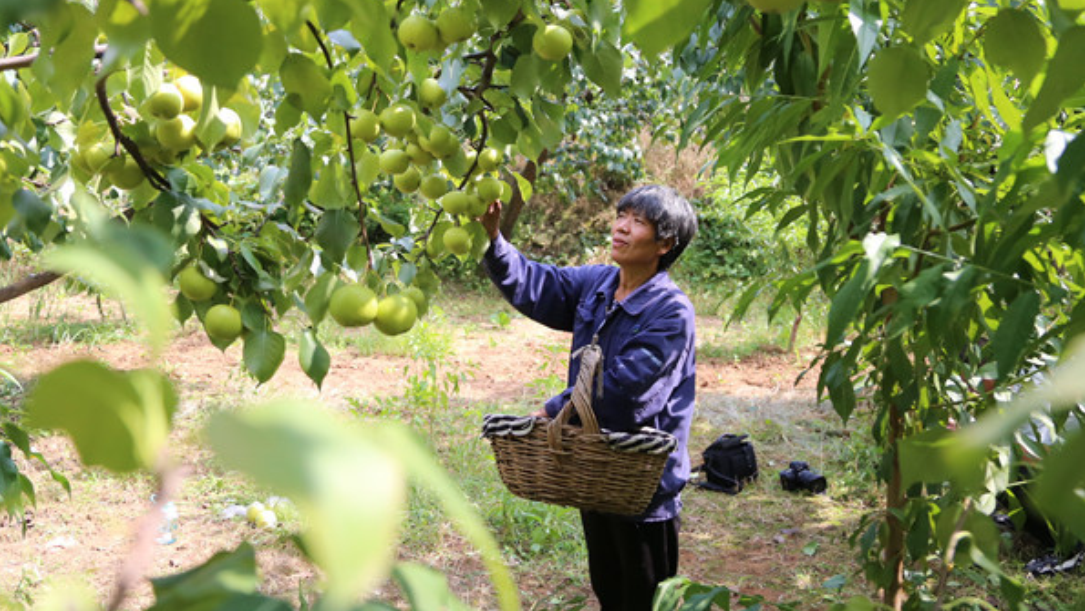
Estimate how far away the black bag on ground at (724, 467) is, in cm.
402.7
